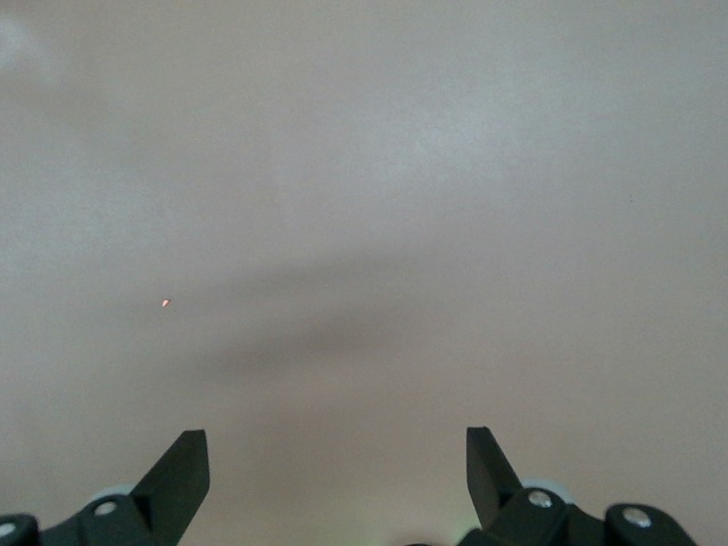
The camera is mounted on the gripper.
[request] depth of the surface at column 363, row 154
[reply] It's 60.6 centimetres away.
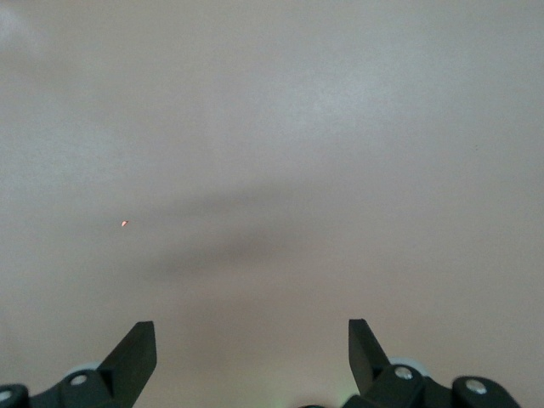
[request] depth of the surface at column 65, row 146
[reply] It's 63.0 centimetres away.
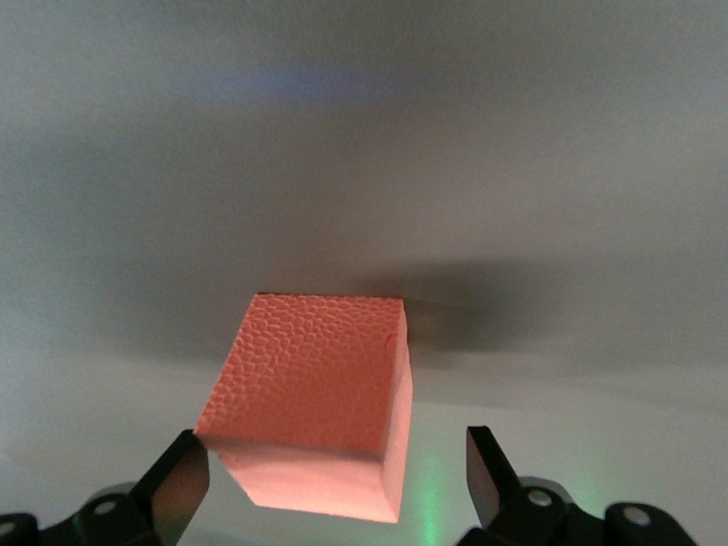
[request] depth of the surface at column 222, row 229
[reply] It's 15.6 centimetres away.
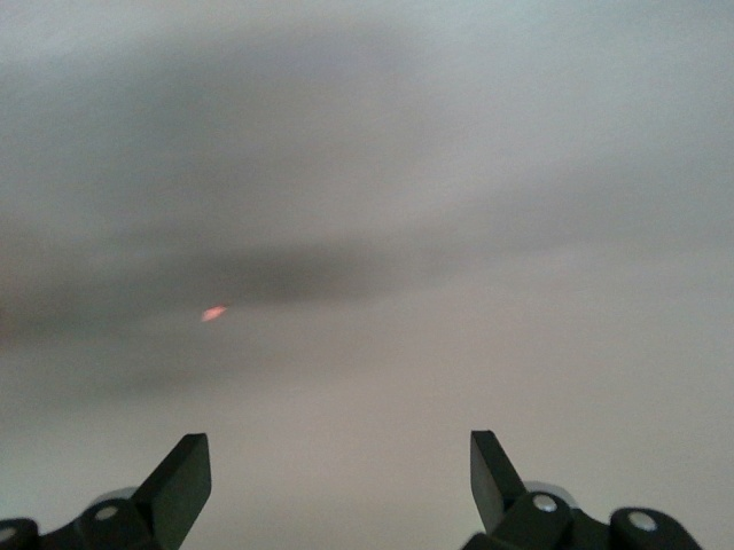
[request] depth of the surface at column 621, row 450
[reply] It's 36.9 centimetres away.
